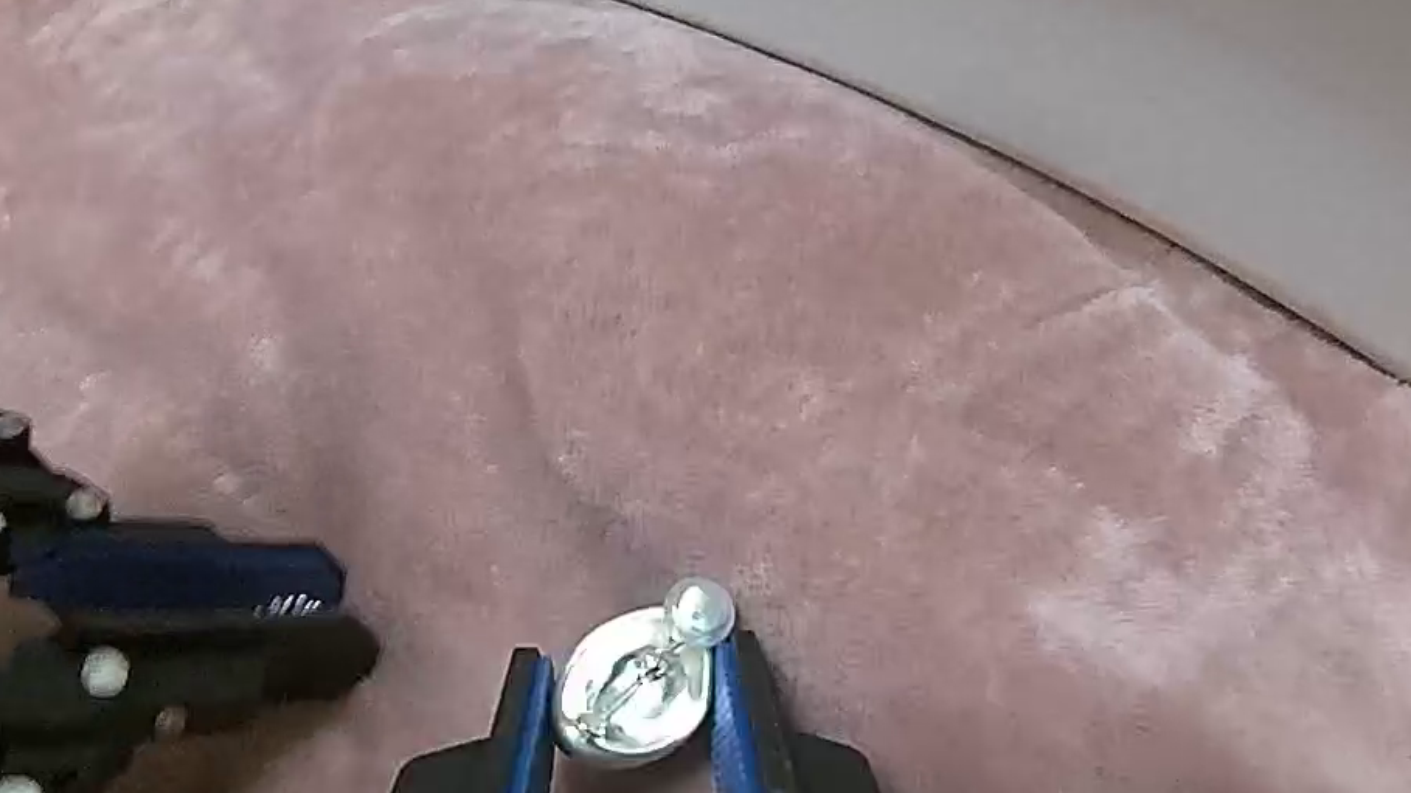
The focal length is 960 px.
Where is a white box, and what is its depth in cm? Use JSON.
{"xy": [1073, 17], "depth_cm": 13.5}
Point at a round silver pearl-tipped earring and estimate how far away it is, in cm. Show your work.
Position in the image: (630, 711)
Endpoints: (615, 767), (657, 608)
Apparent span = sqrt((657 - 615)**2 + (767 - 608)**2) = 164 px
Actual span ~ 2.2 cm
Distance from the camera = focal length * actual span / apparent span = 960 * 2.2 / 164 = 12.9 cm
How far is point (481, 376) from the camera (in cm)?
17.4
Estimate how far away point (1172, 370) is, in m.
0.135
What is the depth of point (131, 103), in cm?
32.6
